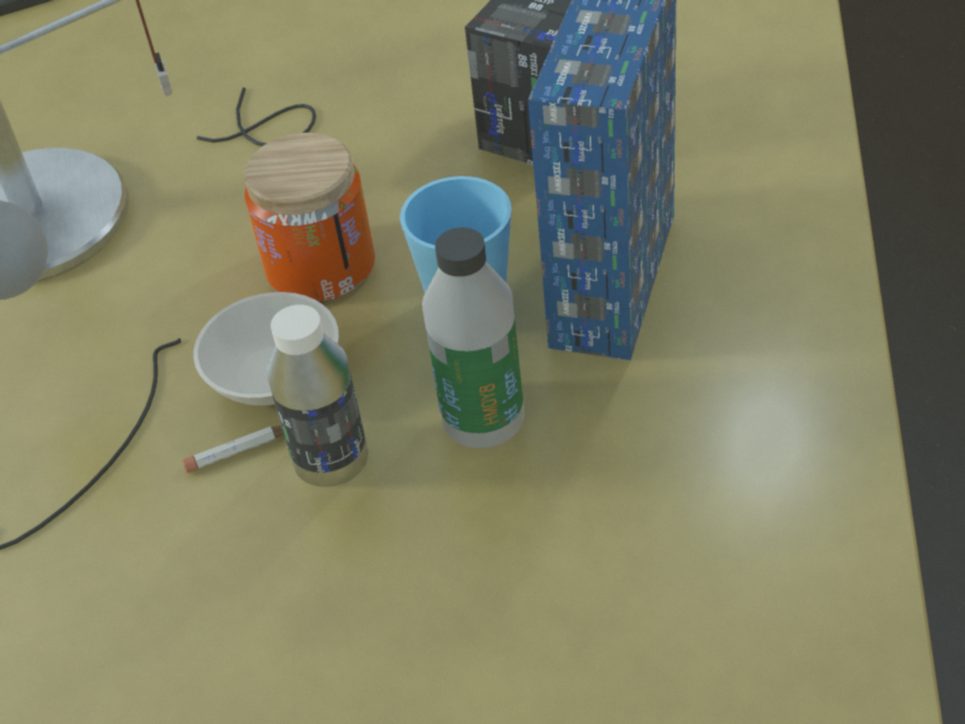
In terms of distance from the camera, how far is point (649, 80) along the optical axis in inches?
35.47

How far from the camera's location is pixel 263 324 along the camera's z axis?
3.378 ft

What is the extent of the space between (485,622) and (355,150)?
0.478 meters

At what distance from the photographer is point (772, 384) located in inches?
38.07

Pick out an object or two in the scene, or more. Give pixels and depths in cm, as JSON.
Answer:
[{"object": "plug", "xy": [163, 75], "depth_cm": 109.7}, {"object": "pencil", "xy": [232, 448], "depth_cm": 96.0}]

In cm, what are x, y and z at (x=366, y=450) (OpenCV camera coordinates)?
(-7.7, 5.8, 94.8)

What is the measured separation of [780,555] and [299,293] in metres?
0.402

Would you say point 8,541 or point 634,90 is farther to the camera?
point 8,541

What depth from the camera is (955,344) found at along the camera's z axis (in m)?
2.220

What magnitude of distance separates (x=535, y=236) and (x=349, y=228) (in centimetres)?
15.2

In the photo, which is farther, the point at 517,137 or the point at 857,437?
the point at 517,137

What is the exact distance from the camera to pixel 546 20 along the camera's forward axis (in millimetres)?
1080

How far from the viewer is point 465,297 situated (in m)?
0.864

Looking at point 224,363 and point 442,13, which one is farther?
point 442,13

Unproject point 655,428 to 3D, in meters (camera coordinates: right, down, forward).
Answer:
(0.115, 0.044, 0.949)

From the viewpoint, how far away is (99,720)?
835mm

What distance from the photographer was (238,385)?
3.299ft

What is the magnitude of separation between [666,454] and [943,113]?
74.69 inches
